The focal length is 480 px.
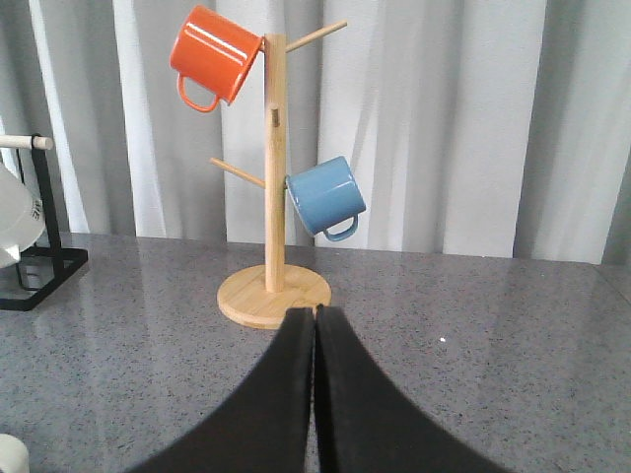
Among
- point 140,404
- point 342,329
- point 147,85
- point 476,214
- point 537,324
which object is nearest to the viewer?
point 342,329

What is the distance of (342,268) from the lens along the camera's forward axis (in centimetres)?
64.1

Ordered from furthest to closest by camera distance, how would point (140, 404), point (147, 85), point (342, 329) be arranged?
point (147, 85), point (140, 404), point (342, 329)

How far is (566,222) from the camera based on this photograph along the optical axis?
0.658 m

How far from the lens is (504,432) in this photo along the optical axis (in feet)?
1.279

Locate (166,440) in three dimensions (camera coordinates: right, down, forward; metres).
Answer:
(-0.117, 0.163, 0.371)

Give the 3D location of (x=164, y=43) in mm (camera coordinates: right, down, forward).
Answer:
(-197, -232, 619)

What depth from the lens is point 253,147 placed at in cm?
64.4

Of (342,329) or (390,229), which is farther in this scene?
(390,229)

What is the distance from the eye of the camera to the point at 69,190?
27.73 inches

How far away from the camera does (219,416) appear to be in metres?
0.070

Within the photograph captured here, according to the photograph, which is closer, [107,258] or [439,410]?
[439,410]

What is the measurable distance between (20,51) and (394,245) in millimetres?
574

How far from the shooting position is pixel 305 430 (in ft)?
0.225

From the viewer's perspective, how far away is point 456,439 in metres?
0.065

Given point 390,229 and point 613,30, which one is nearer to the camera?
point 613,30

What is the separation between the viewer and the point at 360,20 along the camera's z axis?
1.891ft

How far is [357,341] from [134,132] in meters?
0.628

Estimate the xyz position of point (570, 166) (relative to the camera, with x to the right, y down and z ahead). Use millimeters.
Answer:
(323, -78, 627)

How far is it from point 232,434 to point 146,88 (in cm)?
62.4

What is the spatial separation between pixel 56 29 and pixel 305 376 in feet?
2.226

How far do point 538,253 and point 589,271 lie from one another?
6.6cm

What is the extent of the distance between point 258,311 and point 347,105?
0.286 m
